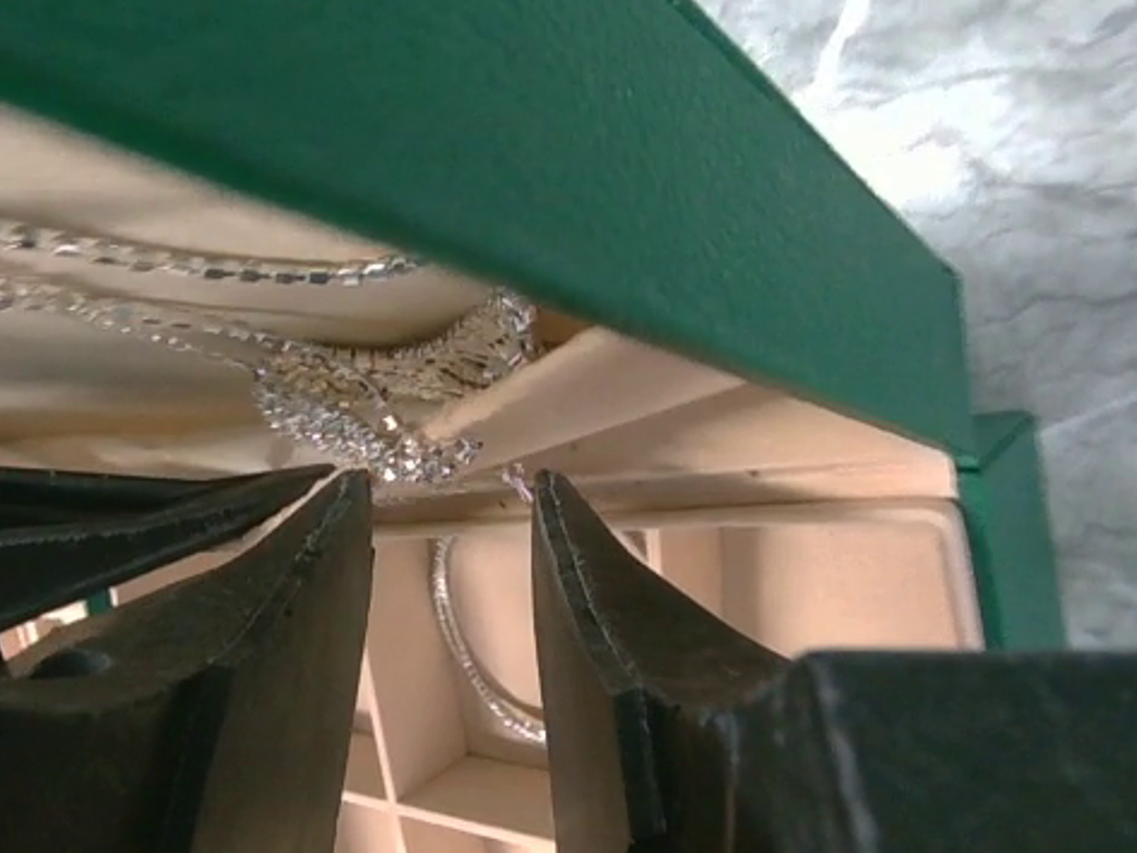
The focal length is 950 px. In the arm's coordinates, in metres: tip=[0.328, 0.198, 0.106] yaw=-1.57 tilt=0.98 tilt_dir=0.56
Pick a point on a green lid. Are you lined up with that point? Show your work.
Green lid: pixel (419, 46)
Where the gripper would land if lowered vertically: (484, 484)
Offset right in the picture ≈ 0.065 m (measured in the arm's xy plane; from this camera angle, the point appears left of the landing spot)
Offset up in the picture ≈ 0.044 m
Picture right, in the arm's axes = (cos(yaw), sin(yaw)) = (cos(-1.57), sin(-1.57)) = (0.001, -1.000)
Picture up, in the arm's axes = (-sin(yaw), cos(yaw)) = (1.000, 0.001)
Move = offset right × picture right + offset up × picture up = 0.065 × (0.001, -1.000) + 0.044 × (1.000, 0.001) = (0.044, -0.065) m
Goal = tip + move = (0.328, 0.198) + (0.044, -0.065) = (0.372, 0.133) m
Distance to move = √(0.044² + (-0.065)²) = 0.078 m
Lined up (within 0.02 m)? 0.078 ≥ 0.02, so no
